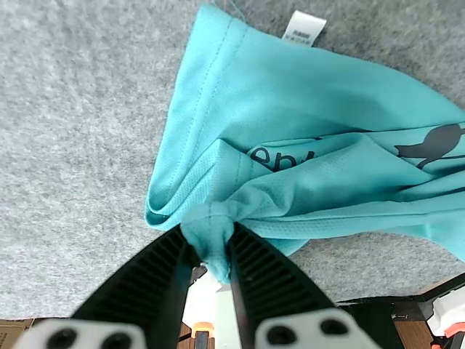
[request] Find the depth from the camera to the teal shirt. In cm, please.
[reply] 17.1
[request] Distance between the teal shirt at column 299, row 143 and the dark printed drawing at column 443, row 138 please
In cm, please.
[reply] 7.3
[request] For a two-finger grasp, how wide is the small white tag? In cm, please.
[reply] 1.3
